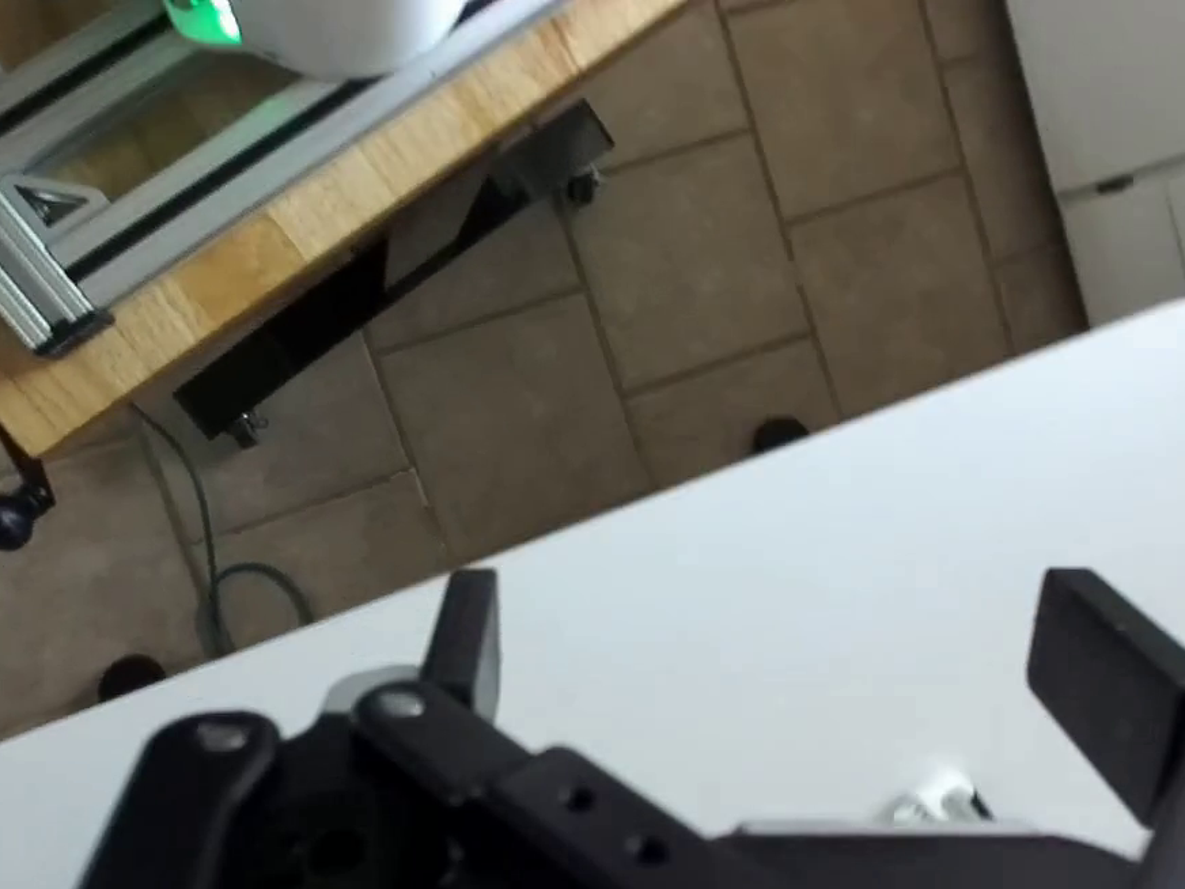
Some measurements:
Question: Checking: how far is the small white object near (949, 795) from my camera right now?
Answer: Estimated at 0.721 m.

